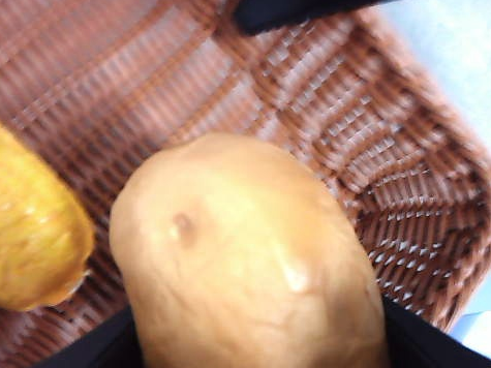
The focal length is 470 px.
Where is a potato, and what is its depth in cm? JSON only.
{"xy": [242, 259], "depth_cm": 10.1}
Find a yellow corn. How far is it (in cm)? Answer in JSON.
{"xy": [8, 228], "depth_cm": 16.0}
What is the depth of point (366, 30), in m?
0.209
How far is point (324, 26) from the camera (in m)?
0.213
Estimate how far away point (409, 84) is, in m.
0.212
